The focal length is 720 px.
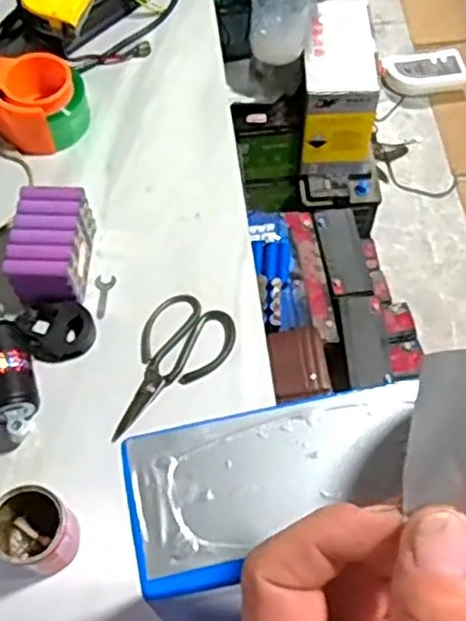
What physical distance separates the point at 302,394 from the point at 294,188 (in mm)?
797

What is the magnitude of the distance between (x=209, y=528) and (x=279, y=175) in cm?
132.7

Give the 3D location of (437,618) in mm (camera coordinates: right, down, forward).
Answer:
(55, 83, 193)

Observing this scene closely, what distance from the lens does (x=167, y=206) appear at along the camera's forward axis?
2.672ft

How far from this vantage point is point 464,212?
168.9 centimetres

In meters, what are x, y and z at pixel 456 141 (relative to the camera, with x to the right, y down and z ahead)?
(0.560, -0.423, 1.805)

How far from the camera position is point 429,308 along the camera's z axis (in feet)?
5.22

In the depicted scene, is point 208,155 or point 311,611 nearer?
point 311,611

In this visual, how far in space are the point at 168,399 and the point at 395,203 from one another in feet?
3.70

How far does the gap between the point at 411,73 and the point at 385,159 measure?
10.37 inches

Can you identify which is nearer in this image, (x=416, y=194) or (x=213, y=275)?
(x=213, y=275)

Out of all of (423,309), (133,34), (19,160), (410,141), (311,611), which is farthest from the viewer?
(410,141)

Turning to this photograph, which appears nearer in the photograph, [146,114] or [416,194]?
[146,114]

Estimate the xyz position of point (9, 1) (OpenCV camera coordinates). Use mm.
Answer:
(-290, -401, 930)

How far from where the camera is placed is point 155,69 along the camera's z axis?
35.87 inches

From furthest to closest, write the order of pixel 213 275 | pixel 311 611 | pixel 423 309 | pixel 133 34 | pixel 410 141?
pixel 410 141, pixel 423 309, pixel 133 34, pixel 213 275, pixel 311 611

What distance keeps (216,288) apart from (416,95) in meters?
1.31

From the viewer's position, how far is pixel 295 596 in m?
0.22

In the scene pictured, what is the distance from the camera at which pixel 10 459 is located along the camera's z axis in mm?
683

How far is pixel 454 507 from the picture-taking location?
0.21m

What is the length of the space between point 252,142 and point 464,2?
3.227ft

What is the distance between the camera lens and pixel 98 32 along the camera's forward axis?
36.59 inches

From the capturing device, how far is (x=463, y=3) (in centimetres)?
203.9
